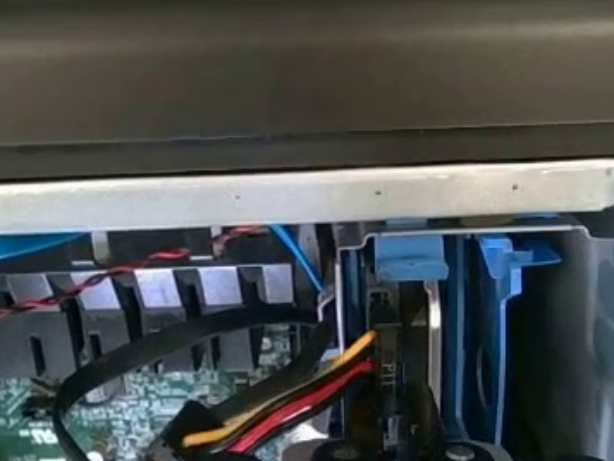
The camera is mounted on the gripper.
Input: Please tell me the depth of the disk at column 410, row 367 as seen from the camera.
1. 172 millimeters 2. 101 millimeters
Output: 1.
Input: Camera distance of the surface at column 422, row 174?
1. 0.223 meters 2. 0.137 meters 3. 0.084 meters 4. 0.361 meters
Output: 2.
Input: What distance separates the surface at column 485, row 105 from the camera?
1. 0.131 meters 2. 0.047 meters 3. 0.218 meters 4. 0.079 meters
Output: 1.
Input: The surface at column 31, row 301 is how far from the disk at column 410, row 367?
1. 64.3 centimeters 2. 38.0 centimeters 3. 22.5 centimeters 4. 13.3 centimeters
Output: 4.
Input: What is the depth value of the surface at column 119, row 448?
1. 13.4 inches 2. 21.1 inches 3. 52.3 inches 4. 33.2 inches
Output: 1.
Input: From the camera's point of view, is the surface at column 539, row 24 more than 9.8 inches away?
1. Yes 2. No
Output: 2.
